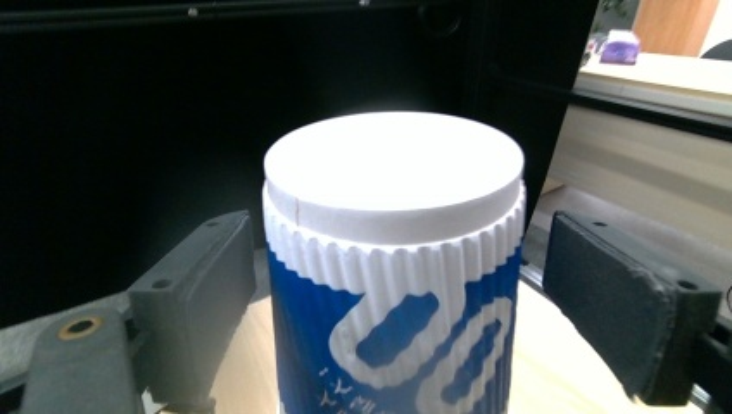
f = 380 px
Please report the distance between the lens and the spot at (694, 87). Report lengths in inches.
48.7 inches
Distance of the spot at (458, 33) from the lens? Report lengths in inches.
58.2 inches
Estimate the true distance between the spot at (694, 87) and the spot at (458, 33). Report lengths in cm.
81.8 centimetres
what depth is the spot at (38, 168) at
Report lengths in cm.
101.3 centimetres
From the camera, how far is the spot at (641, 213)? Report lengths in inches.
57.7 inches
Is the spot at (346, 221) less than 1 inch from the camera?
no
